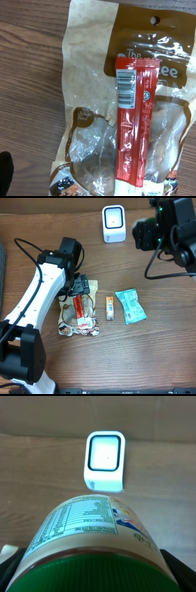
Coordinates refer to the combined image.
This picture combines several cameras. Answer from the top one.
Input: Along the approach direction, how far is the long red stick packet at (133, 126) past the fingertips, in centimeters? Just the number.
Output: 5.8
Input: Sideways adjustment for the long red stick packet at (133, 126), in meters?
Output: 0.026 right
